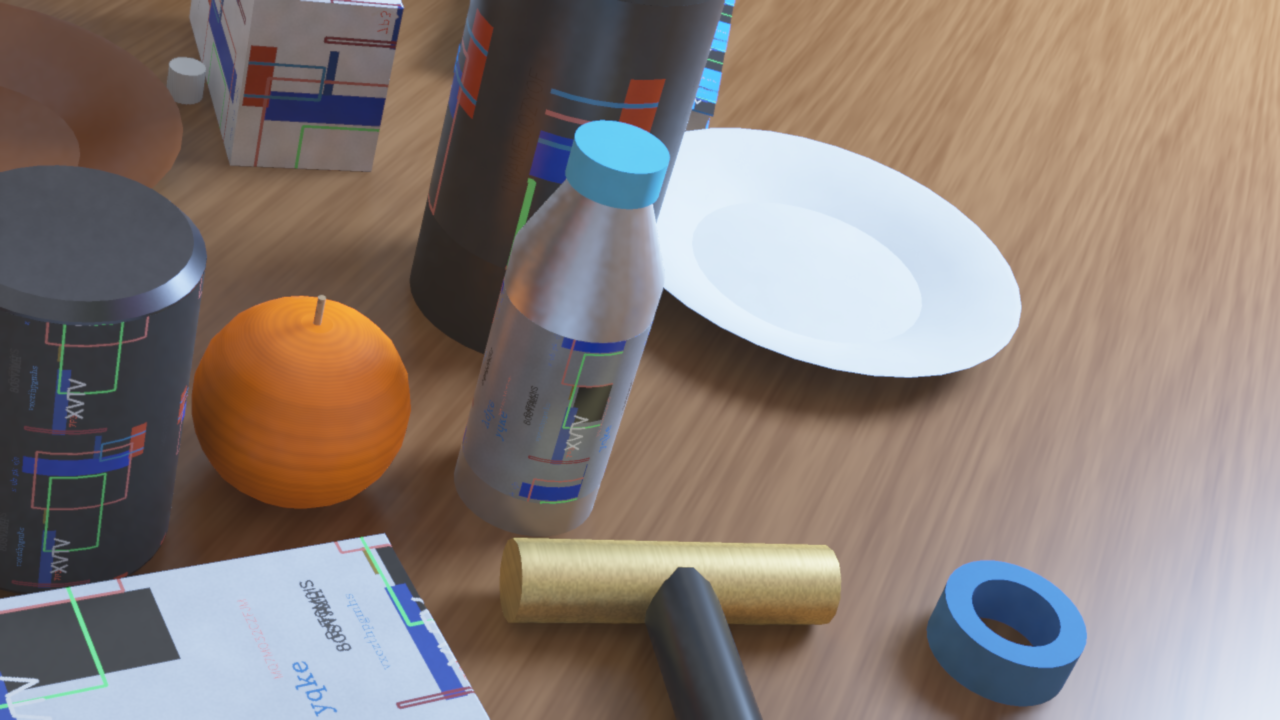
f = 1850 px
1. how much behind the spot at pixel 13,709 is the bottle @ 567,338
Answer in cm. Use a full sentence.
Subtracting the depth of the spot at pixel 13,709 from that of the bottle @ 567,338 gives 13.4 cm.
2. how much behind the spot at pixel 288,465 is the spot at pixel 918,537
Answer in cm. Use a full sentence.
Subtracting the depth of the spot at pixel 288,465 from that of the spot at pixel 918,537 gives 10.9 cm.
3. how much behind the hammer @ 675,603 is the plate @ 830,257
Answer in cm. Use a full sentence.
Subtracting the depth of the hammer @ 675,603 from that of the plate @ 830,257 gives 23.4 cm.
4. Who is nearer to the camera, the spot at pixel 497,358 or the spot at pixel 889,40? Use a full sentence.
Between the spot at pixel 497,358 and the spot at pixel 889,40, the lens is nearest to the spot at pixel 497,358.
